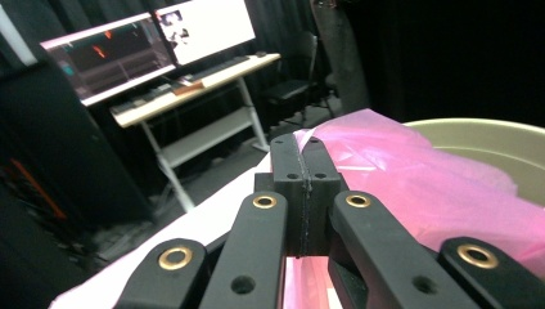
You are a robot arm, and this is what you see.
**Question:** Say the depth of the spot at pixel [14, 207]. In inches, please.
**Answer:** 45.6 in.

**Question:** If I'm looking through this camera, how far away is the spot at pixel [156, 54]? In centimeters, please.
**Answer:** 179.6 cm.

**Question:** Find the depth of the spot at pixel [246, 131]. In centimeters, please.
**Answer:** 249.1 cm.

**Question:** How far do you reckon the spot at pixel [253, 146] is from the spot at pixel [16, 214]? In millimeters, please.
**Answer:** 1588 mm.

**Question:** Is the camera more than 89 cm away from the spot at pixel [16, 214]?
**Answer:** Yes.

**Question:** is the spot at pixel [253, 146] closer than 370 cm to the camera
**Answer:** Yes.

